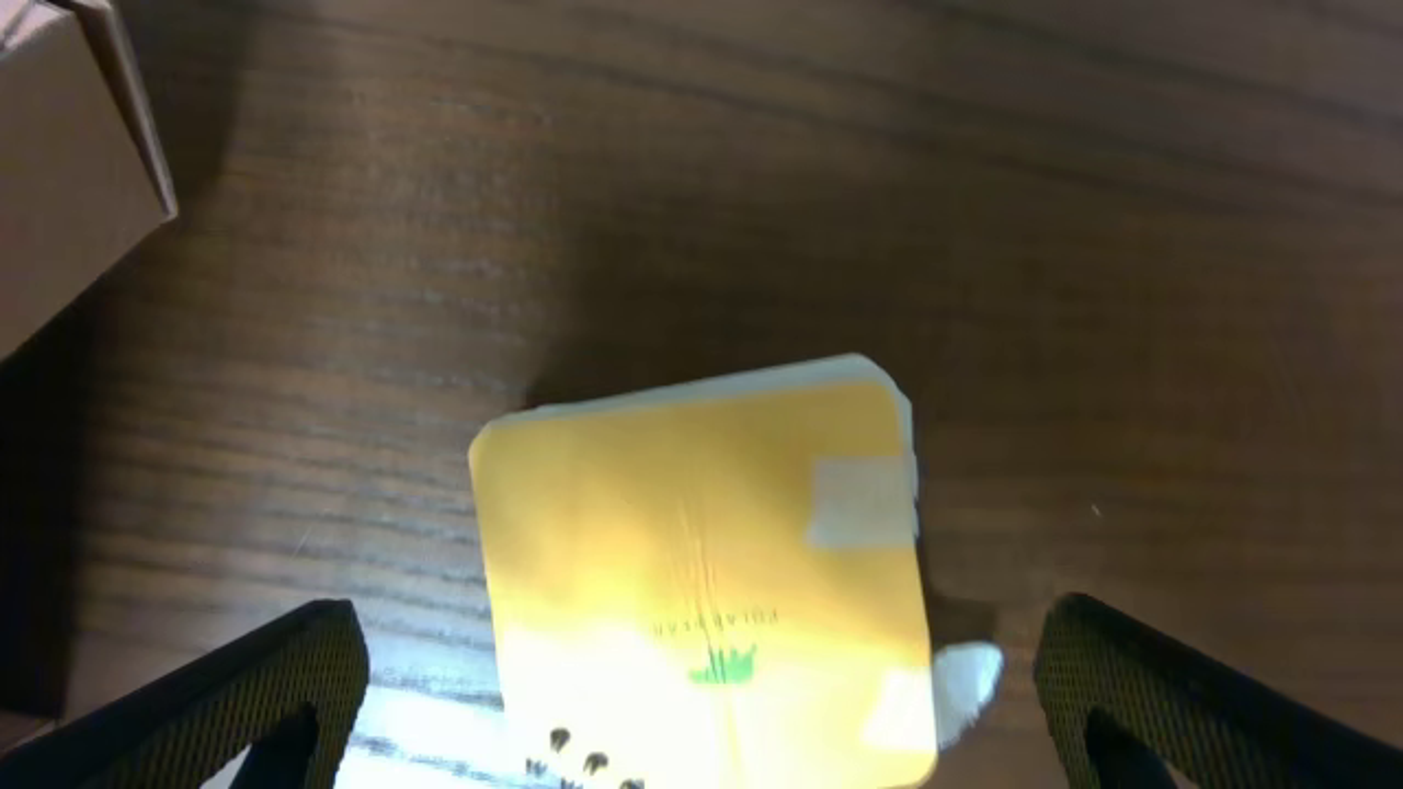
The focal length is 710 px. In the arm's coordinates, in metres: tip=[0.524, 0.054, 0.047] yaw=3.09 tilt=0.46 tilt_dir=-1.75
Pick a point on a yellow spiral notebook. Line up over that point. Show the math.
Yellow spiral notebook: pixel (698, 505)
Where the gripper would land: (683, 590)
Gap right in the picture ≈ 0.002 m
Gap up in the picture ≈ 0.015 m
Picture right, in the arm's axes = (cos(yaw), sin(yaw)) = (cos(3.09), sin(3.09)) = (-0.999, 0.052)
Picture up, in the arm's axes = (-sin(yaw), cos(yaw)) = (-0.052, -0.999)
Move = gap right × picture right + gap up × picture up = 0.002 × (-0.999, 0.052) + 0.015 × (-0.052, -0.999) = (-0.003, -0.015) m
Goal = tip + move = (0.524, 0.054) + (-0.003, -0.015) = (0.521, 0.039) m
Length of the move = √((-0.003)² + (-0.015)²) = 0.015 m
Already lined up (within 0.02 m)? 0.015 < 0.02, so yes
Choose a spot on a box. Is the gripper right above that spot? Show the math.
Box: pixel (84, 176)
Where the gripper would land: (683, 590)
Gap right in the picture ≈ -0.100 m
Gap up in the picture ≈ 0.069 m
Picture right, in the arm's axes = (cos(yaw), sin(yaw)) = (cos(3.09), sin(3.09)) = (-0.999, 0.052)
Picture up, in the arm's axes = (-sin(yaw), cos(yaw)) = (-0.052, -0.999)
Move = gap right × picture right + gap up × picture up = -0.100 × (-0.999, 0.052) + 0.069 × (-0.052, -0.999) = (0.096, -0.074) m
Goal = tip + move = (0.524, 0.054) + (0.096, -0.074) = (0.620, -0.020) m
Length of the move = √(0.096² + (-0.074)²) = 0.121 m
Lined up (within 0.02 m)? 0.121 ≥ 0.02, so no
